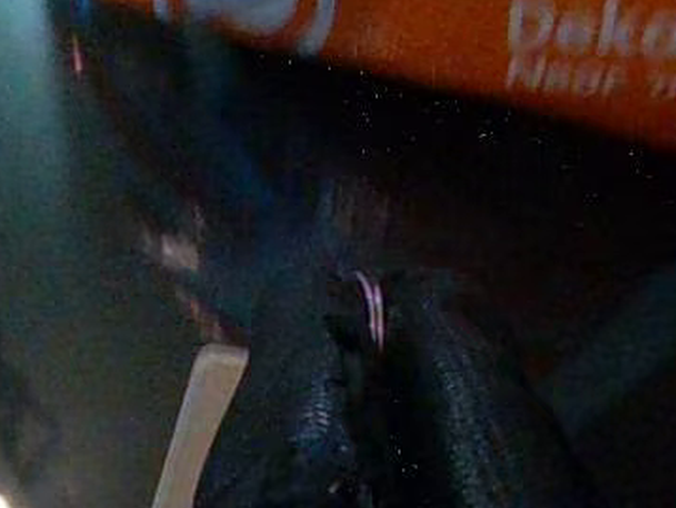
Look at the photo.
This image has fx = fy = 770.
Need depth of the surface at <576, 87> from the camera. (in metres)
0.247 m
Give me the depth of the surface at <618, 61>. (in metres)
0.234 m
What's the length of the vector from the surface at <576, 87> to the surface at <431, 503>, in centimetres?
21.0 cm
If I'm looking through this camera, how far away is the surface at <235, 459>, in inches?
2.5 in
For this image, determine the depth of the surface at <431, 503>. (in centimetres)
6.2 cm
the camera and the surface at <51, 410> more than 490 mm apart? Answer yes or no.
no
